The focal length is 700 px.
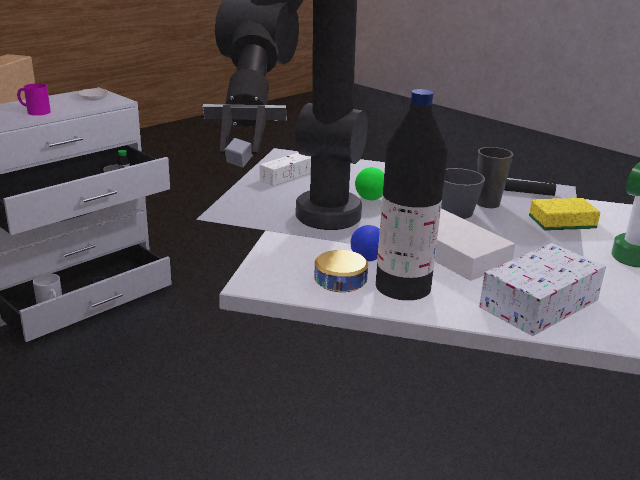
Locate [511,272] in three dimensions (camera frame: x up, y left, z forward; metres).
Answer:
(-0.048, -0.282, 1.037)

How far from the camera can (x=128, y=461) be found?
6.186ft

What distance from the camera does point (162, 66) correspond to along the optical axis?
4.478 metres

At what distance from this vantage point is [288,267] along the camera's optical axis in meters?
1.157

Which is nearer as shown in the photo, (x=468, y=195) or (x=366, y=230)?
(x=366, y=230)

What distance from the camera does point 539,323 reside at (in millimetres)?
995

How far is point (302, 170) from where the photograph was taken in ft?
5.015

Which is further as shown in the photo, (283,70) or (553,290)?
(283,70)

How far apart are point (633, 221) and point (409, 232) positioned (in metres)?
0.433

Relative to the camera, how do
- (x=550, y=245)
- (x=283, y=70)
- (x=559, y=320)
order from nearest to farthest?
(x=559, y=320), (x=550, y=245), (x=283, y=70)

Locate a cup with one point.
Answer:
(493, 174)

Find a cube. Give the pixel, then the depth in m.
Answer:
[238, 152], 0.917 m

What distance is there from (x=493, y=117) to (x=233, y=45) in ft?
13.704

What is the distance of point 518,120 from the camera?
484.6 centimetres

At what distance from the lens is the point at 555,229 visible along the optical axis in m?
1.323

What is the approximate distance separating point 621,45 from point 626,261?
349.4cm

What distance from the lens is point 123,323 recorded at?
248.2 cm

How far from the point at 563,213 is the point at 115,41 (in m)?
3.516

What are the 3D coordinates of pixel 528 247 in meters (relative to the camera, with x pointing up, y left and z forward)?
(-0.013, -0.372, 1.254)
